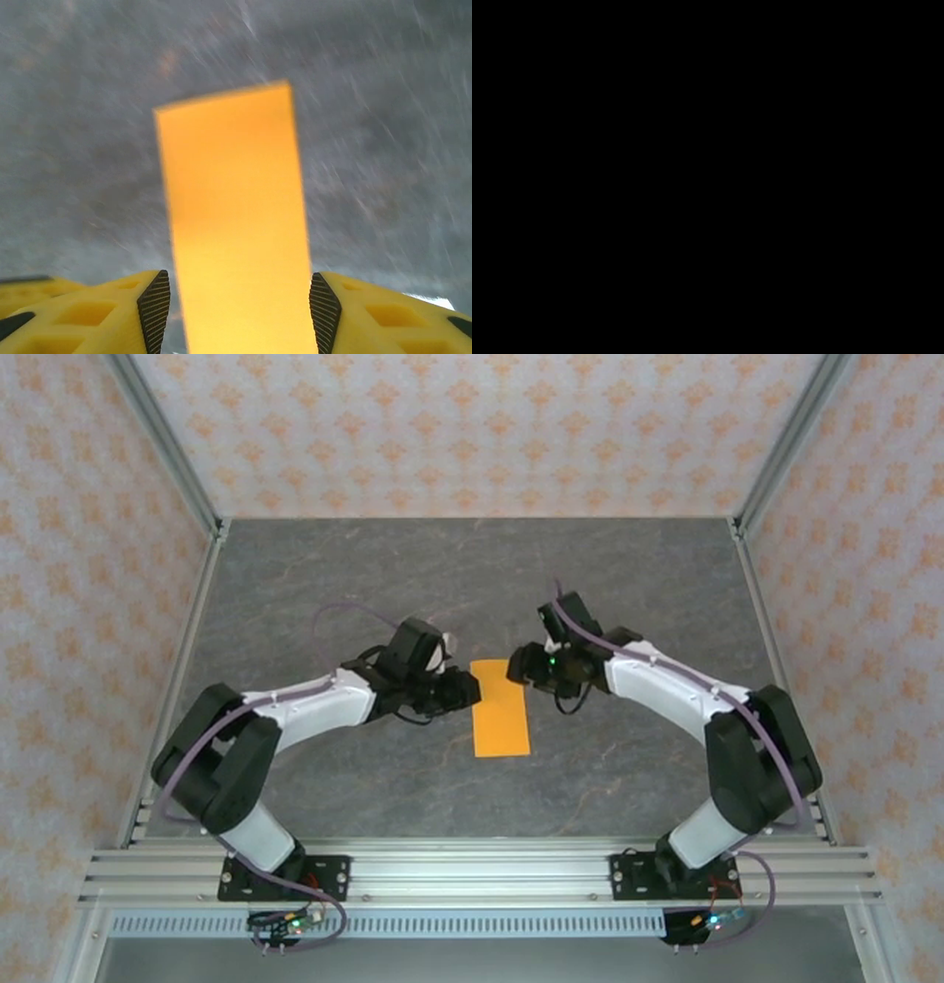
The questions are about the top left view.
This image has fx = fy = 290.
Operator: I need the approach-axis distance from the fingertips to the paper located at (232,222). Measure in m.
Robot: Roughly 0.082 m ahead of the tips.
